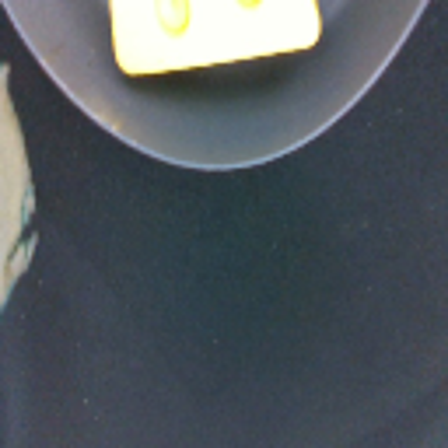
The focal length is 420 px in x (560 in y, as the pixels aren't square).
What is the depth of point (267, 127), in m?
0.114
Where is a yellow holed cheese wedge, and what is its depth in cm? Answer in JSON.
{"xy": [215, 33], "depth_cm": 10.8}
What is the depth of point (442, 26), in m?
0.124
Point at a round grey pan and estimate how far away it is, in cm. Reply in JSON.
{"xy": [246, 124], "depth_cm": 11.5}
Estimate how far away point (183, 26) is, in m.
0.107
